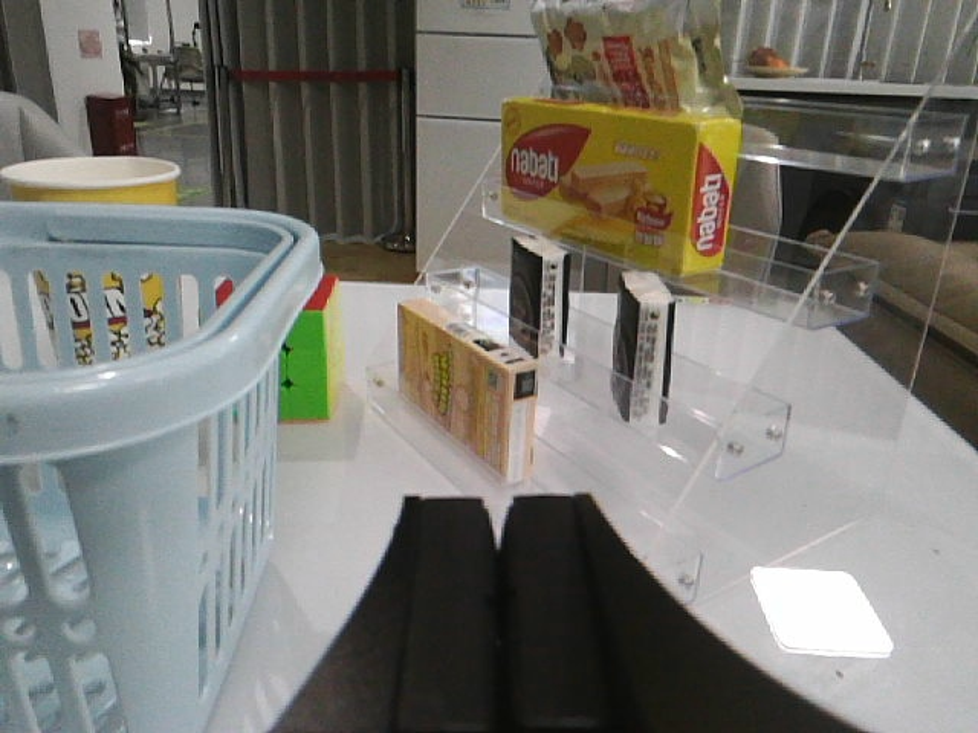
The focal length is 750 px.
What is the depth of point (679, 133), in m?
0.437
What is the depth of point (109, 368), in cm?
20.7
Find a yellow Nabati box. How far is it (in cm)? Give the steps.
Pixel: (633, 184)
Edge pixels: (609, 253), (623, 108)
Apparent span = √((623 - 609)² + (253 - 108)²) = 146 px
Physical span ≈ 9.2 cm
Distance = focal length · physical span / apparent span = 750 · 9.2 / 146 = 47.3 cm
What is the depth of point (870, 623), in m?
0.394
